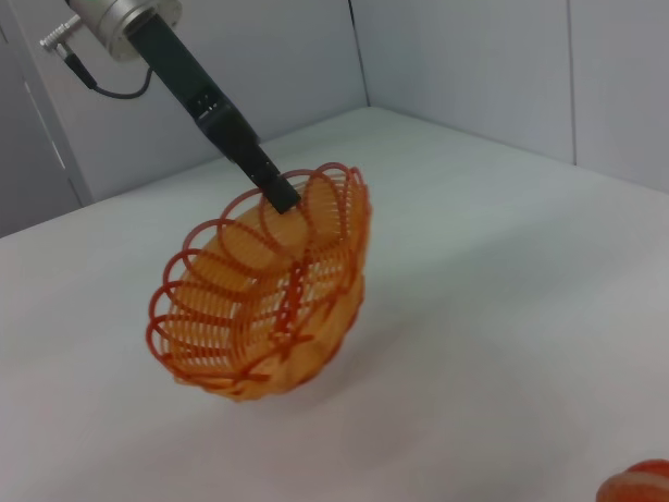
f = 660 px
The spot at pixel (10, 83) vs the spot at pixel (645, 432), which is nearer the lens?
The spot at pixel (645, 432)
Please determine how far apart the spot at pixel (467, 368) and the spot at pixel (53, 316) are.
About 37.1 cm
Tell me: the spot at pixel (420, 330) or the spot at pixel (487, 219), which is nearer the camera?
The spot at pixel (420, 330)
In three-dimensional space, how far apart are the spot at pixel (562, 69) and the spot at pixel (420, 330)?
About 28.7 cm
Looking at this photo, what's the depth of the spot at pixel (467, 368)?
About 39.8 cm
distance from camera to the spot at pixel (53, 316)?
About 57.9 cm
